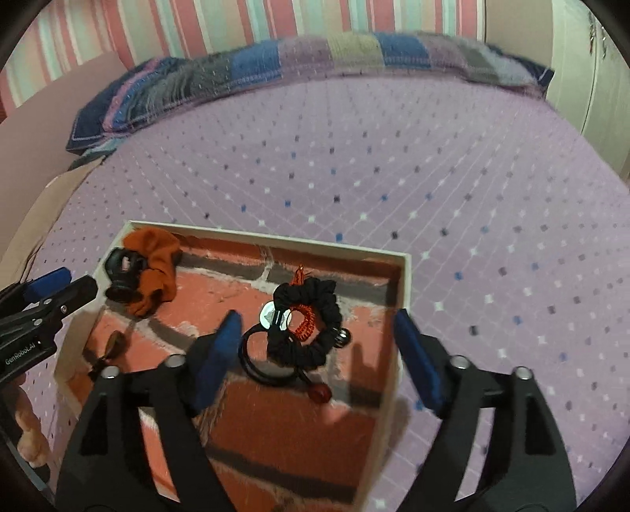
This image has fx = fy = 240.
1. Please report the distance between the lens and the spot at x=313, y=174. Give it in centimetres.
Somewhere near 29.2 cm.
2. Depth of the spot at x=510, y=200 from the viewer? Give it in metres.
Estimated at 0.232 m.
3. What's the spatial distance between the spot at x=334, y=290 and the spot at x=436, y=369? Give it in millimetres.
Around 115 mm, point to point.
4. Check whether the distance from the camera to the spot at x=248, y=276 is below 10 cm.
No
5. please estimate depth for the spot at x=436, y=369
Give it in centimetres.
I'd say 6.9 cm.
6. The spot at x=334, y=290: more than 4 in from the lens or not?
Yes
